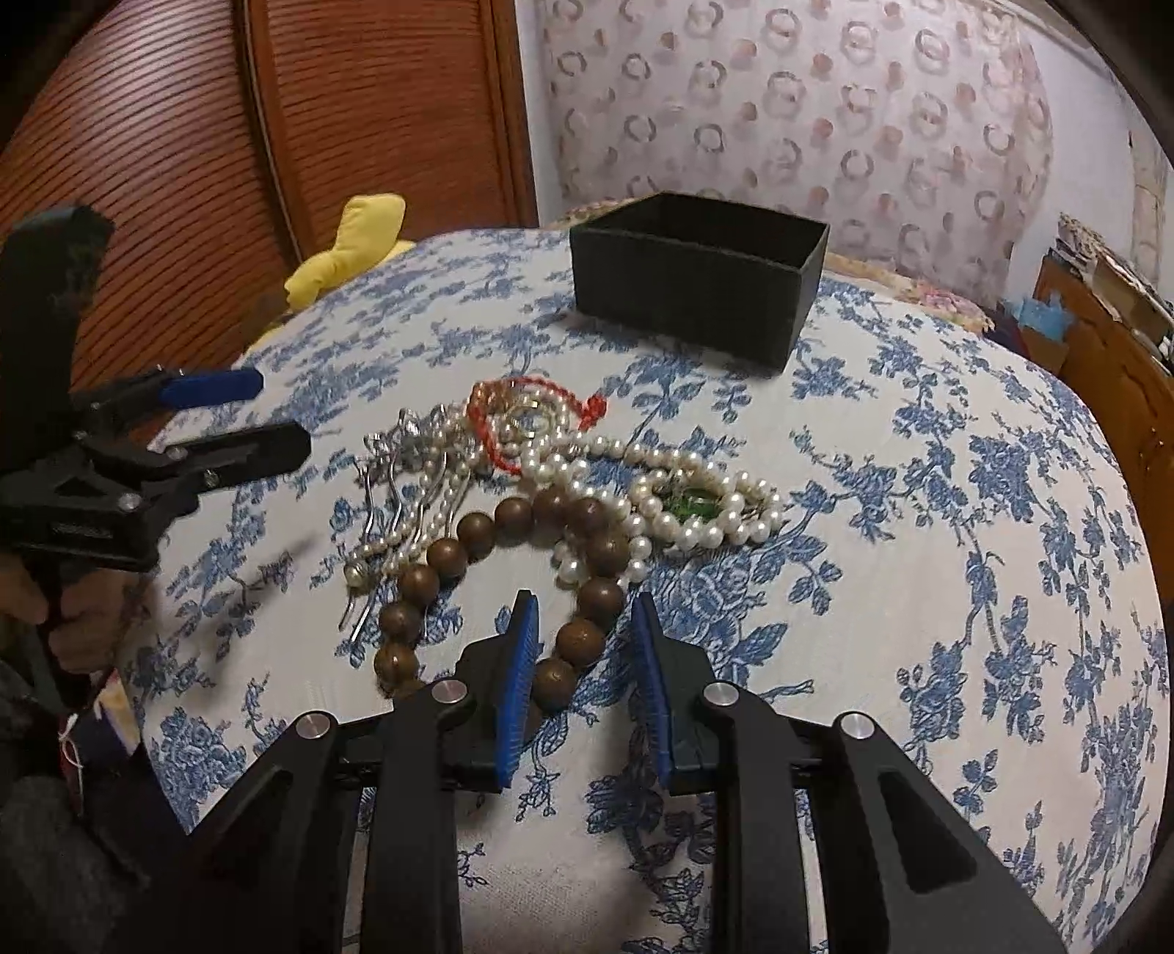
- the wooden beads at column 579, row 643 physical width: 0.5in
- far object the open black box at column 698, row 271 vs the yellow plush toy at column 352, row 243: The yellow plush toy
